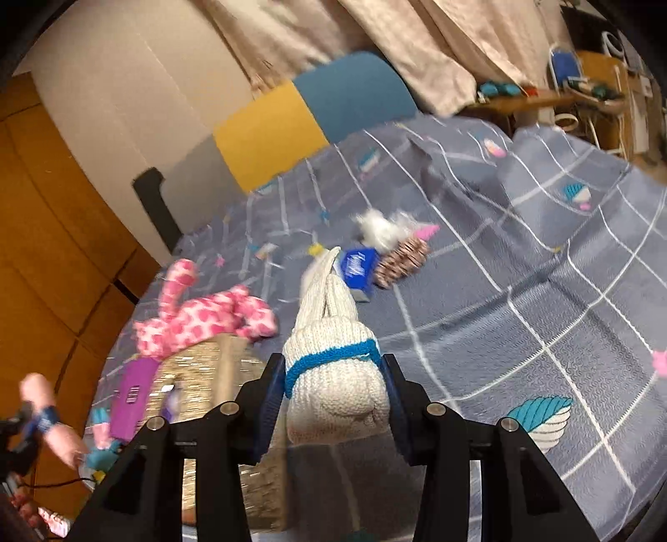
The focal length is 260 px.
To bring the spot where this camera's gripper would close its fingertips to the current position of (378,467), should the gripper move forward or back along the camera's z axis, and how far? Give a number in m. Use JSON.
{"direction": "forward", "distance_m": 0.035}

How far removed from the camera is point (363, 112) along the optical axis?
750 mm

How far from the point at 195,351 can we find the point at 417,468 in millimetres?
207

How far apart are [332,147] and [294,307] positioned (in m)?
0.64

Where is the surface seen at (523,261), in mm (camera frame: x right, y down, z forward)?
(211, -33, 222)

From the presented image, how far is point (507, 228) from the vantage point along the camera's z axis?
256mm

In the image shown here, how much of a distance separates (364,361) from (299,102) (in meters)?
0.96

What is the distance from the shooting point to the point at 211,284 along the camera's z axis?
0.55m

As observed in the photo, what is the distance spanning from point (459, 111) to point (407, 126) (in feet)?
1.24

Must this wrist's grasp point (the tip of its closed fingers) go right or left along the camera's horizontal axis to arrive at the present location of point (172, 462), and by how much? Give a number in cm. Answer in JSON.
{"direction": "left", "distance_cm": 5.0}

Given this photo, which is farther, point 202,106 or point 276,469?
point 202,106

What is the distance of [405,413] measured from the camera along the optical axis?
7.5 centimetres

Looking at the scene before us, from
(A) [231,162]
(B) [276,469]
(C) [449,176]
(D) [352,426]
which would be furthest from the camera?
(A) [231,162]

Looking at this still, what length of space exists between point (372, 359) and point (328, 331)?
23mm

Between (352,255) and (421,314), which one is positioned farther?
(352,255)

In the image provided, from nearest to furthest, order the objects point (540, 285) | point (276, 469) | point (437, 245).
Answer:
1. point (276, 469)
2. point (540, 285)
3. point (437, 245)

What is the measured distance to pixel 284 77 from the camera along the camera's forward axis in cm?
79.4

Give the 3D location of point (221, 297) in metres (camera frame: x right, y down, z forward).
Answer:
(-0.140, 0.008, 0.310)

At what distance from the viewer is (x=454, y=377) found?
18.9cm

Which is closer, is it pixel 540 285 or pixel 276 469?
pixel 276 469

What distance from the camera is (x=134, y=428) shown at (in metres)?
0.16

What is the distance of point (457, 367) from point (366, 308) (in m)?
0.13

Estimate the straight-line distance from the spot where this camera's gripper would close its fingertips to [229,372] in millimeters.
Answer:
98

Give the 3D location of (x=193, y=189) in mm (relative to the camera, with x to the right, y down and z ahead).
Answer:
(-581, -432, 906)

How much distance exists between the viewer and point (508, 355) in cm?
17.6

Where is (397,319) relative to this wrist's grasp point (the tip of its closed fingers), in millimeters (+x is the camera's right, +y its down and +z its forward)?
(69, -7, 133)

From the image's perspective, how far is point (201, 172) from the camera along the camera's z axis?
87.3cm
